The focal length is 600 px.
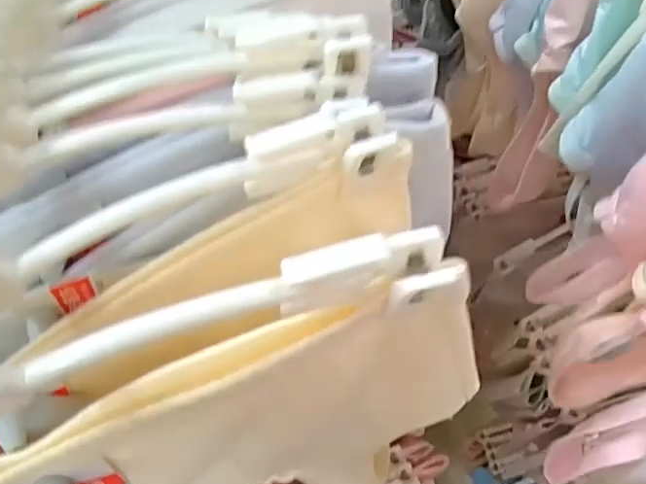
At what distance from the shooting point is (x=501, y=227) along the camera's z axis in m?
0.58

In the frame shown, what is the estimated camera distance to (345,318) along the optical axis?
0.519ft

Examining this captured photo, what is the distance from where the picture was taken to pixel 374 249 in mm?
141

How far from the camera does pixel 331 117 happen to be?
16.4 cm

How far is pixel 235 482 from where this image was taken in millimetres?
245
